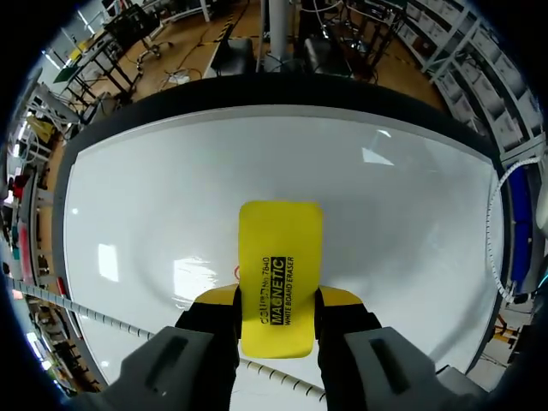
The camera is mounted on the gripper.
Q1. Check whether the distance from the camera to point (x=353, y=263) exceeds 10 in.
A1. no

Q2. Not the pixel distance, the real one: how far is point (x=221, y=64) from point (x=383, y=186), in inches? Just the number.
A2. 39.1

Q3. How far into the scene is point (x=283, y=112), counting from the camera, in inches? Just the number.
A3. 6.3

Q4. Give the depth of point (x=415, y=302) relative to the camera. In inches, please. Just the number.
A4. 5.3

